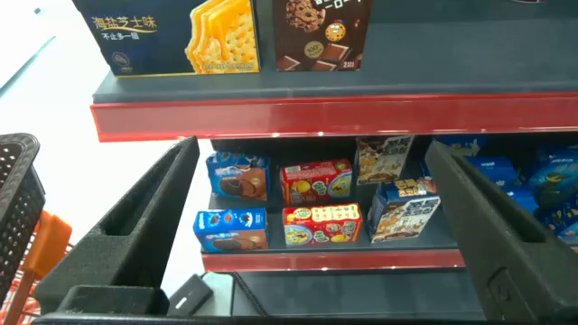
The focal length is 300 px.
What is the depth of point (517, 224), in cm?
8.4
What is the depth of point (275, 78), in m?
0.268
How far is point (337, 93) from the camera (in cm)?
25.9
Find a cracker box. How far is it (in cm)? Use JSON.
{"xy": [318, 225], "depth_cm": 53.5}
